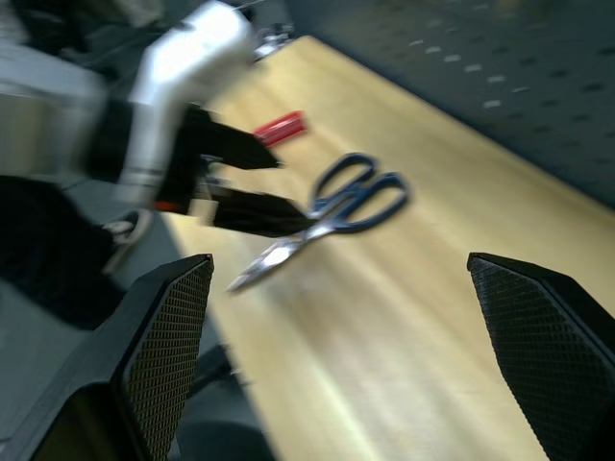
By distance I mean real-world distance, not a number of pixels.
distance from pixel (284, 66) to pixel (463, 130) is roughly 27 cm
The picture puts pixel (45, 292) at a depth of 90 cm.
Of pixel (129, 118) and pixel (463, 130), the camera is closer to pixel (129, 118).
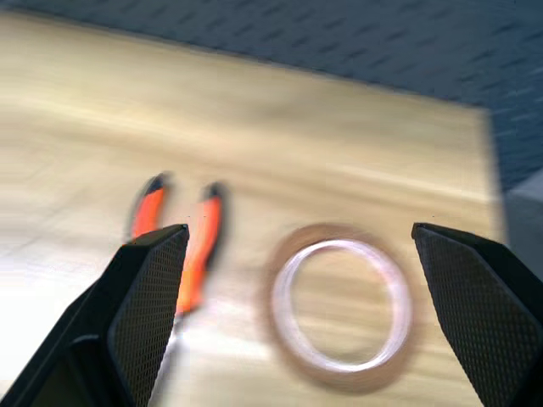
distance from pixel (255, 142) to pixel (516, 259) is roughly 23 cm
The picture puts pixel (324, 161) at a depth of 29 cm.
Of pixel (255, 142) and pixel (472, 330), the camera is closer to pixel (472, 330).
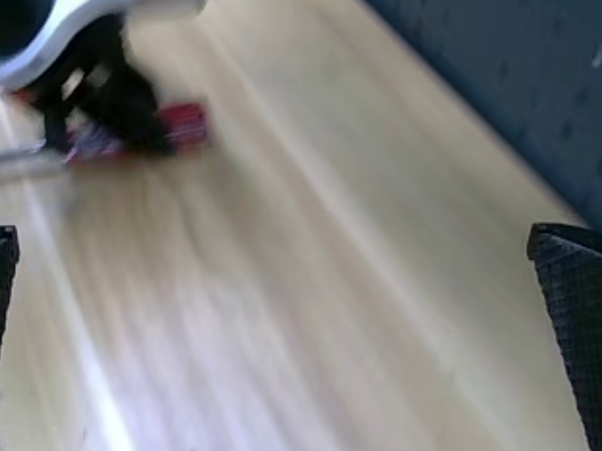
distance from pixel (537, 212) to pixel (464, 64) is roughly 9 cm
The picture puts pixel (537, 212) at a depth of 39 cm.
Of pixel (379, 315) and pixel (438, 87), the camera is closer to pixel (379, 315).
